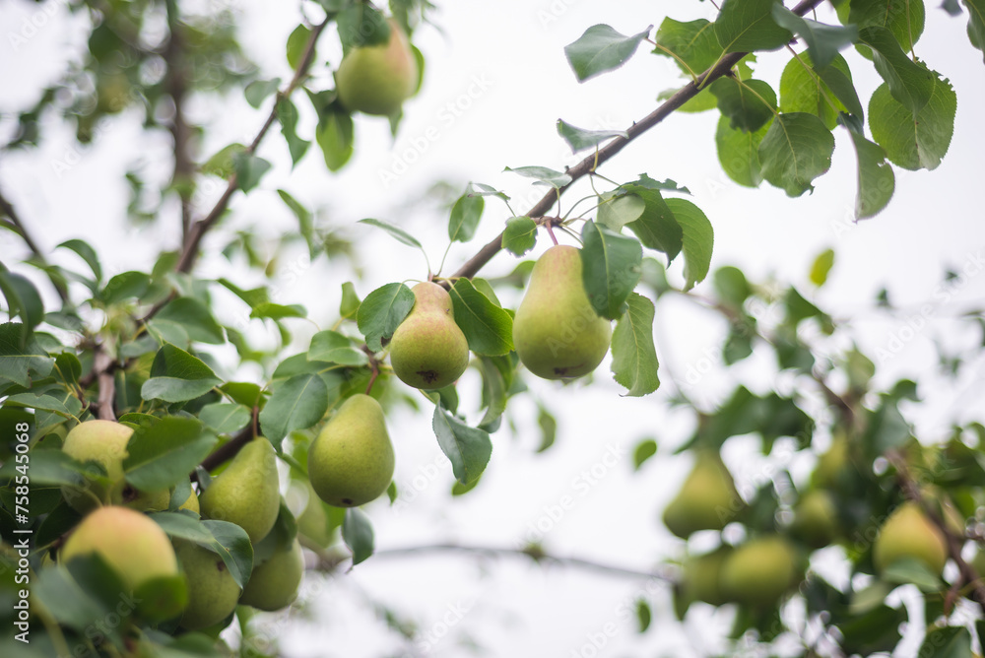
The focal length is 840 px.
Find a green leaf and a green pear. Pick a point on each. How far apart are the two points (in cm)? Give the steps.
Green leaf: at (635, 348), depth ~ 57.3 cm
Green pear: at (559, 319), depth ~ 52.4 cm
Offset in the image plane ~ 5.9 cm
Depth offset = 57.3 - 52.4 = 4.9 cm
Straight-line distance = sqrt(offset in the image plane**2 + depth offset**2) = sqrt(5.9**2 + 4.9**2) = 7.7 cm
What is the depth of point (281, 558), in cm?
63.6
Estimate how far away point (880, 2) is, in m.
0.572
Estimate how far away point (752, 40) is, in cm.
54.5
